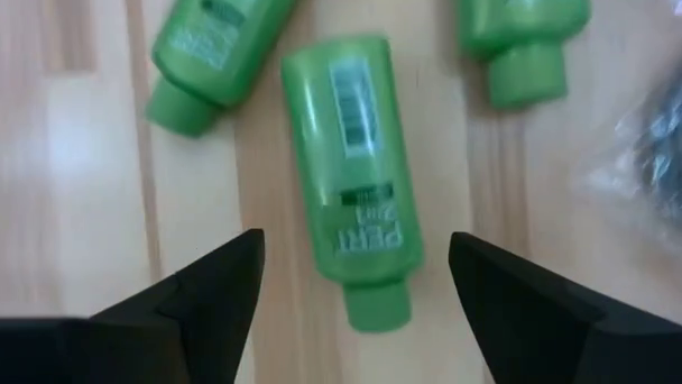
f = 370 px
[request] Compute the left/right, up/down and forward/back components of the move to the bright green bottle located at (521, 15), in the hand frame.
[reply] 47 mm to the right, 65 mm up, 21 mm forward
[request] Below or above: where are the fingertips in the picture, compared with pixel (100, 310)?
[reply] above
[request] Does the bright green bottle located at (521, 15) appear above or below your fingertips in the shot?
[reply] above
